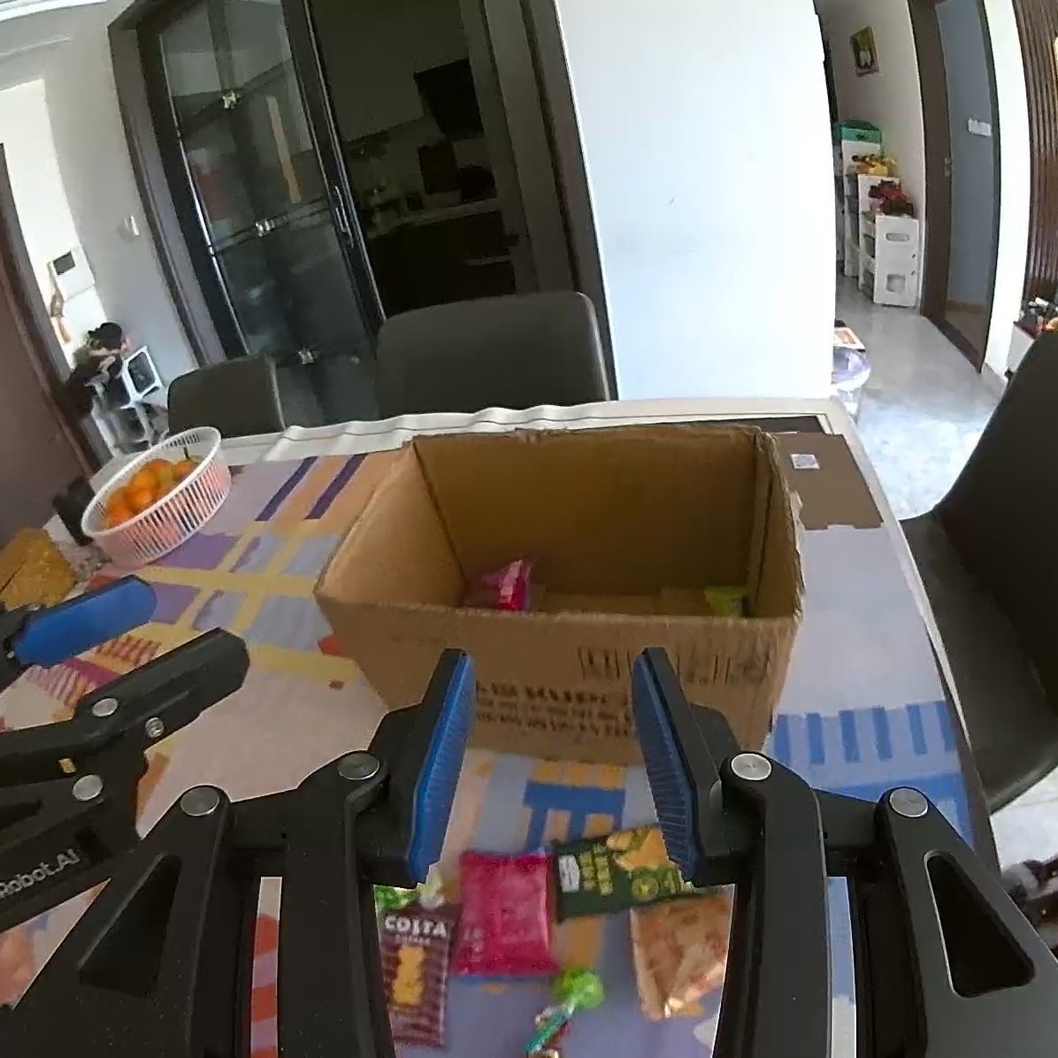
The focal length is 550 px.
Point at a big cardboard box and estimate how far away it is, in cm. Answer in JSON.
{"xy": [631, 520], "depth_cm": 35.6}
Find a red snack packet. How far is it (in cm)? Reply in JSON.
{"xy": [508, 923], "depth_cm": 22.4}
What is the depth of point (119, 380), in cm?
158.4
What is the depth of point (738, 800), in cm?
7.1
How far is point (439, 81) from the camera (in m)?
2.561
